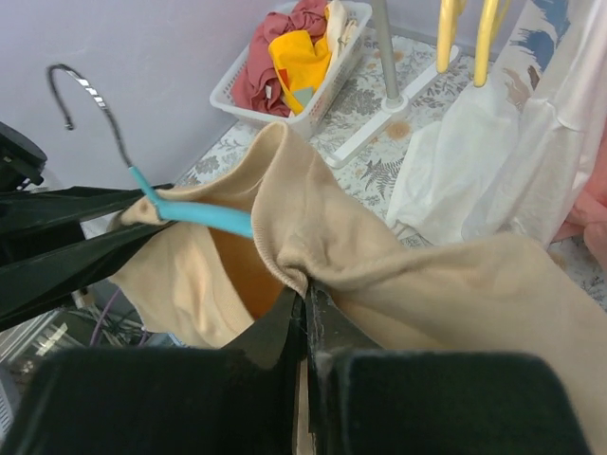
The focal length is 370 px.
In this image, the depth of the point at (545, 61) is roughly 511 millimetres.
Looking at the point at (463, 310) and the point at (421, 215), the one further back is the point at (421, 215).
The depth of the point at (413, 59) is 829 millimetres.
